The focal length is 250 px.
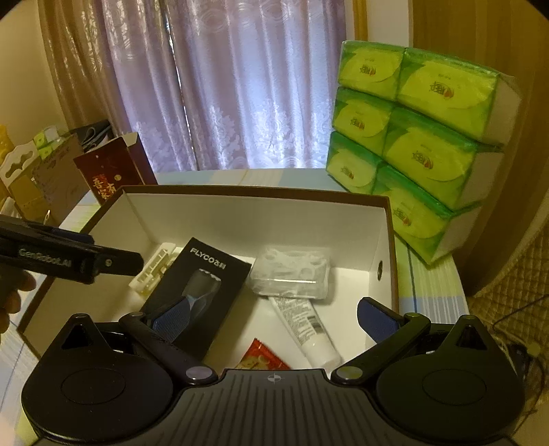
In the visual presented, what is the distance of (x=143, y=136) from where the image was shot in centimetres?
134.8

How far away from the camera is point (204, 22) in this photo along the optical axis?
879 millimetres

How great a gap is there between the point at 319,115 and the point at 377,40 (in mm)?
712

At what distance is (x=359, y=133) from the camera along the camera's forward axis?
35.6 centimetres

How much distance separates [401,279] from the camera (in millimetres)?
299

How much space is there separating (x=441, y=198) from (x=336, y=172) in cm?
21.8

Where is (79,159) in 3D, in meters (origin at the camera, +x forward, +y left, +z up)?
(0.314, 0.316, 0.127)

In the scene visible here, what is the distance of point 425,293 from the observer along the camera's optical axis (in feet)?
0.915

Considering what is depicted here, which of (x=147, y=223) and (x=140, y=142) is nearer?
(x=147, y=223)

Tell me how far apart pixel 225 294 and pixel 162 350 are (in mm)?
200

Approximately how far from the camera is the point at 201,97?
46.33 inches

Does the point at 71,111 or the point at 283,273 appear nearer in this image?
the point at 283,273

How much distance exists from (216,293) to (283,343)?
90 mm

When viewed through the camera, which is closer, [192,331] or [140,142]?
[192,331]

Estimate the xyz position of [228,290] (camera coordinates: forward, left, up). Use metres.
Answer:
(0.266, 0.048, -0.057)

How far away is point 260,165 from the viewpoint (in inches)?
57.69

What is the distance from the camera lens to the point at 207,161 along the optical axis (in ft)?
4.609

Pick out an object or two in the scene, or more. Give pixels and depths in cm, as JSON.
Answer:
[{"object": "small red snack sachet", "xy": [260, 357], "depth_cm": 23.4}]
